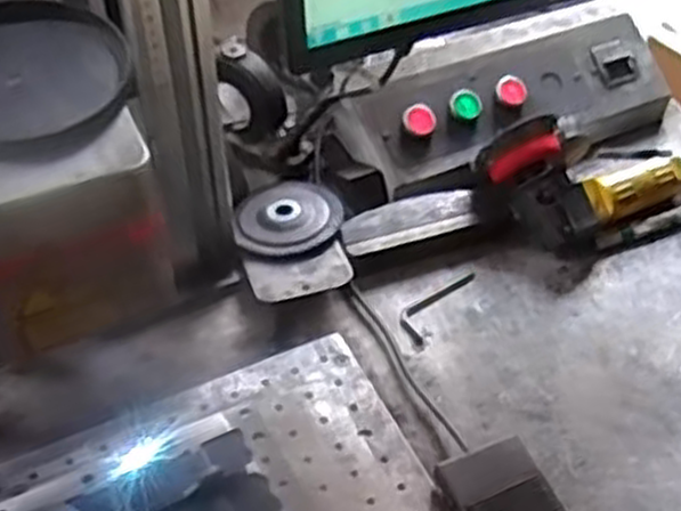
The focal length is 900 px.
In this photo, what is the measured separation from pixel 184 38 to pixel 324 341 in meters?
0.249

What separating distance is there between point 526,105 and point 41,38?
0.533m

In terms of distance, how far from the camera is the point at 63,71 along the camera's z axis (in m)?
0.402

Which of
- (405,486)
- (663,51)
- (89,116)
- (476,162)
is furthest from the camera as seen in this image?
(663,51)

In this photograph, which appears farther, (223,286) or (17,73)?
(223,286)

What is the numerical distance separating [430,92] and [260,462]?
0.382 meters

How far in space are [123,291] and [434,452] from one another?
0.309 meters

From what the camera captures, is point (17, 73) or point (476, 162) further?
point (476, 162)

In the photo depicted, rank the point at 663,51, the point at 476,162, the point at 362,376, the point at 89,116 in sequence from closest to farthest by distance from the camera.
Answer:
the point at 89,116 < the point at 362,376 < the point at 476,162 < the point at 663,51

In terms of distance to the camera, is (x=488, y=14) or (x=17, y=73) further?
(x=488, y=14)

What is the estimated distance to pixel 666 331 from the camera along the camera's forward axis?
73.6cm

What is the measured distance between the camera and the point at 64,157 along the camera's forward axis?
37.0 cm

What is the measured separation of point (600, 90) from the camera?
0.872 metres

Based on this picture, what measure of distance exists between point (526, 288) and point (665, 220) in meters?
0.155

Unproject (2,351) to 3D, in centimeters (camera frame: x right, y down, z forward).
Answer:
(-14.7, 4.3, 40.2)

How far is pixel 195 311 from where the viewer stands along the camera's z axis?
0.739 metres

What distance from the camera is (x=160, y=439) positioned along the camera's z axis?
25.11 inches

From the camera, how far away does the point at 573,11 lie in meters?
0.903

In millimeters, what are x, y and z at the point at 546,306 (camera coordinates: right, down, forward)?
(175, 43, 751)

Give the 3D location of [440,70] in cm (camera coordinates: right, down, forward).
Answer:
(9.3, -16.8, 83.7)

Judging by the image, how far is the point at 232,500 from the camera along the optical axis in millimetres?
596

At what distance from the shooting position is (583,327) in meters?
0.739

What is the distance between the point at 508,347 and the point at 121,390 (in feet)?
1.001
